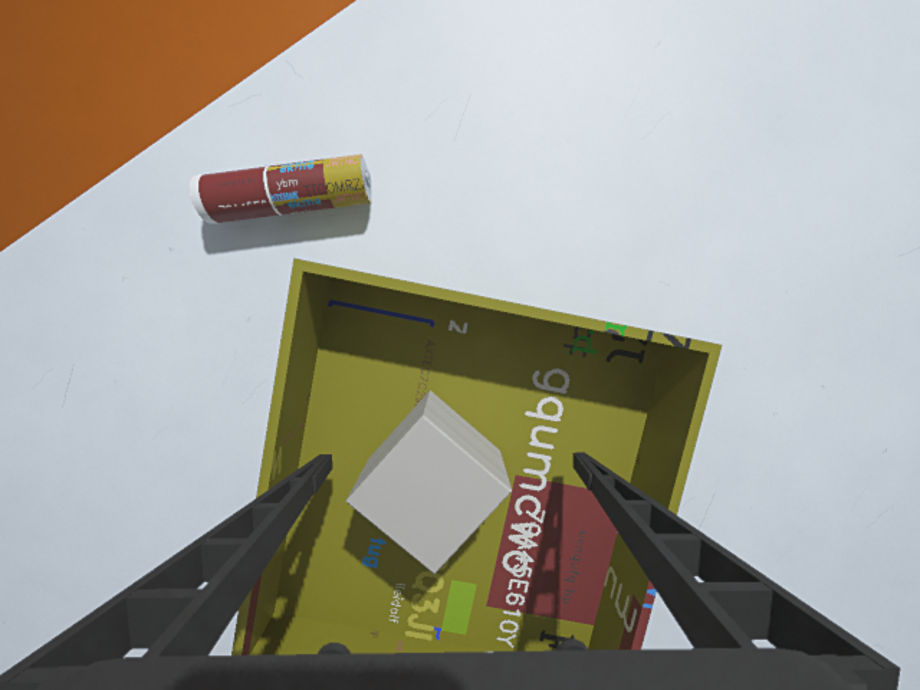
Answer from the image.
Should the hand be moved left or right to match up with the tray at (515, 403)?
Right.

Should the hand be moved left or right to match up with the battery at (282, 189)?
Left.

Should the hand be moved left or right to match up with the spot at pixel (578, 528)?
Right.

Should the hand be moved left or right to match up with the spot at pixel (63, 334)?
Left.

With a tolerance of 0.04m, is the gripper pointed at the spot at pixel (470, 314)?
Nope.

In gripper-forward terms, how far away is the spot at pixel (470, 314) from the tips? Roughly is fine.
0.02m.

